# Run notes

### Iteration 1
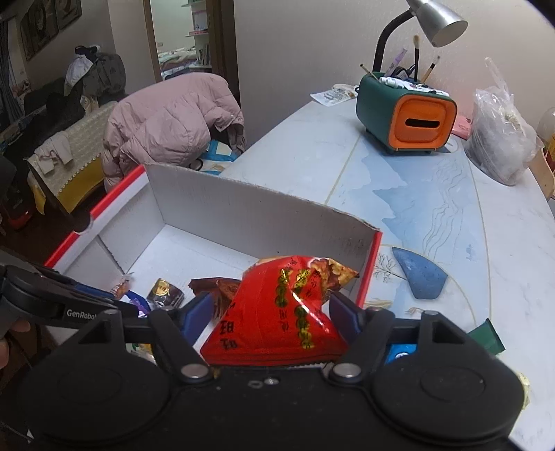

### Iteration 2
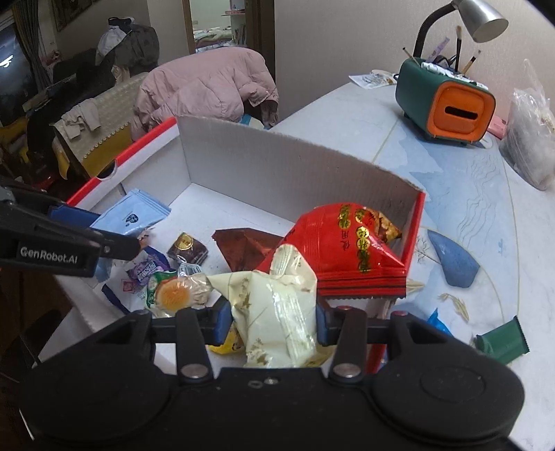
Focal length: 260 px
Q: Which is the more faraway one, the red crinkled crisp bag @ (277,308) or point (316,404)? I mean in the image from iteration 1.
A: It's the red crinkled crisp bag @ (277,308).
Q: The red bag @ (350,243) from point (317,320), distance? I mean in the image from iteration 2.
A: It comes to 0.059 m.
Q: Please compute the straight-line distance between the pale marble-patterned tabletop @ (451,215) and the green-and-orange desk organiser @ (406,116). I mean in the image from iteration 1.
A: 0.203 m or so.
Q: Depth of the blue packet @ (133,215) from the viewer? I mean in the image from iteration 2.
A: I'd estimate 0.186 m.
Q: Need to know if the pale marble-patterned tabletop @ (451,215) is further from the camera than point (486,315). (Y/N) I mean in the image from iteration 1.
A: Y
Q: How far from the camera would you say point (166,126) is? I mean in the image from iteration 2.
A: I'd estimate 0.257 m.
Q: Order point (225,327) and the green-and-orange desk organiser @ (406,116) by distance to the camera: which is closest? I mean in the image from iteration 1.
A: Point (225,327) is in front.
